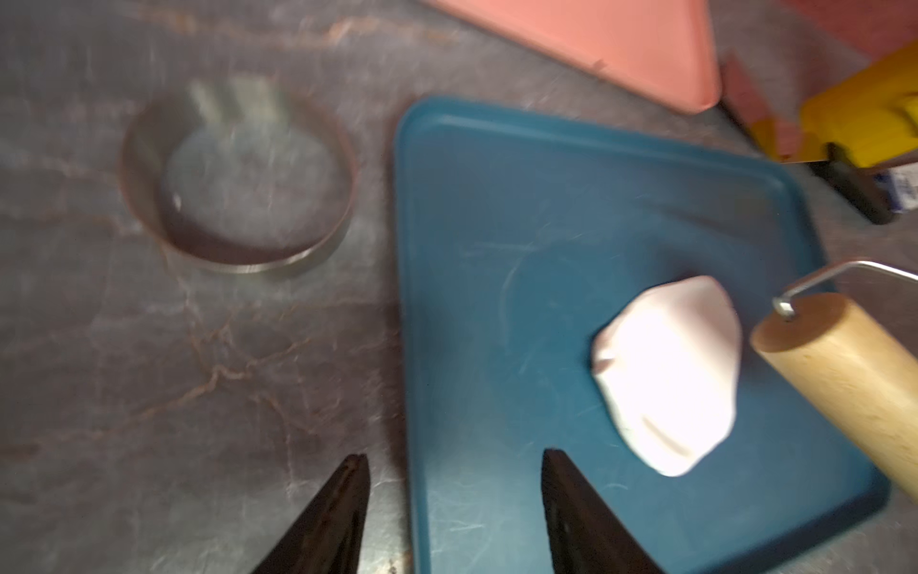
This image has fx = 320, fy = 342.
Gripper needs to go left or right to reach the dough near (671, 372)? Answer in a sentence.
To bring the tool in line with the dough near (671, 372), nudge it right.
how far left-right is the blue tray near (497, 199) relative to the hand
Answer in a sentence.
Centering the tool tip on the blue tray near (497, 199) calls for a sideways translation of 2.5 centimeters to the right.
Which way, up or down in its own camera frame, should the end effector shift to point directly at the blue tray near (497, 199)? Answer in a sentence.
To line up on the blue tray near (497, 199), the camera view shows the gripper should go up.
How far must you still advance to be level with the dough near (671, 372)? Answer in a sentence.
Along the tool axis, the dough near (671, 372) sits beyond the tool tip by 9.3 centimeters.
